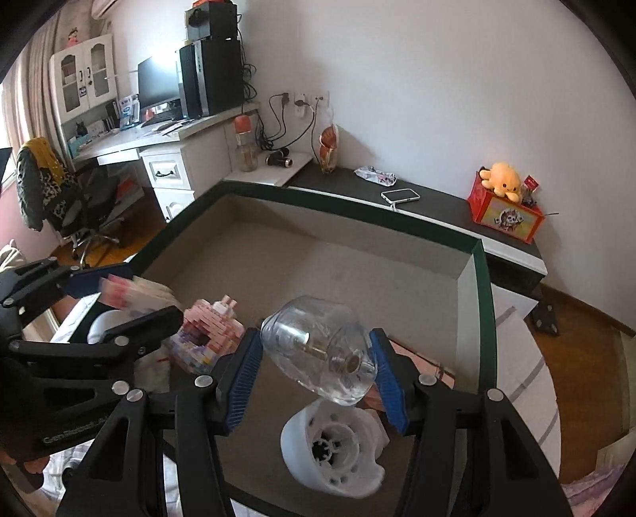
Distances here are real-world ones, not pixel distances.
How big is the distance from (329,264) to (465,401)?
18.1 centimetres

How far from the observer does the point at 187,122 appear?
74.8 cm

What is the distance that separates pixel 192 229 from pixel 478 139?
111.8cm

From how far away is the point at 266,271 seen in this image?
0.23 meters

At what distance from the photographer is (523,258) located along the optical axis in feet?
2.30

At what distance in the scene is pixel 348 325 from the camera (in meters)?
0.10

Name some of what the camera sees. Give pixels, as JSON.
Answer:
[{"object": "clear glass bottle", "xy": [321, 354]}]

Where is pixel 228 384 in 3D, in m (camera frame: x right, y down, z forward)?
(-0.028, 0.037, 0.071)

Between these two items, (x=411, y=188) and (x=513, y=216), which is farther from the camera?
(x=411, y=188)

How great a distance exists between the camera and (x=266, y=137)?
1125mm

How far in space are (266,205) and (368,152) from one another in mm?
959

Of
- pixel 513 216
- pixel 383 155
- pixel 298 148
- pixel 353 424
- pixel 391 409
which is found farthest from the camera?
pixel 298 148

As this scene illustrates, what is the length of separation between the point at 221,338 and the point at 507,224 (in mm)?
1092

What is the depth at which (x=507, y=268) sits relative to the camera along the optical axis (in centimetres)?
74.7

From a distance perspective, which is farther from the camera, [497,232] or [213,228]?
[497,232]

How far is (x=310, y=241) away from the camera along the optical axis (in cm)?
25.4

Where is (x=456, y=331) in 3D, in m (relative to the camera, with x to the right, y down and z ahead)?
(0.124, 0.051, 0.181)

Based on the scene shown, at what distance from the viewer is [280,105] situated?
975 mm
